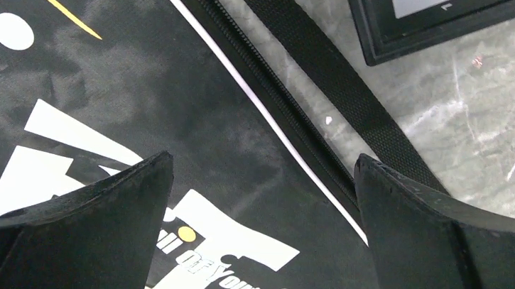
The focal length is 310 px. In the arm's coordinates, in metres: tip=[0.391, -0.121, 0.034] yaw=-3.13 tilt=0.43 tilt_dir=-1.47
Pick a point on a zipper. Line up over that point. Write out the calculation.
Zipper: pixel (298, 121)
Going straight down, the gripper lands at: (265, 144)
Error right in the picture ≈ 0.017 m
Error up in the picture ≈ 0.011 m
Picture right, in the arm's axes = (cos(yaw), sin(yaw)) = (cos(-3.13), sin(-3.13)) = (-1.000, -0.012)
Picture up, in the arm's axes = (-sin(yaw), cos(yaw)) = (0.012, -1.000)
Move = error right × picture right + error up × picture up = 0.017 × (-1.000, -0.012) + 0.011 × (0.012, -1.000) = (-0.017, -0.011) m
Goal = tip + move = (0.391, -0.121) + (-0.017, -0.011) = (0.374, -0.132) m
Distance to move = √((-0.017)² + (-0.011)²) = 0.02025 m
Lined up before the move (within 0.02 m)? 0.02025 ≥ 0.02, so no
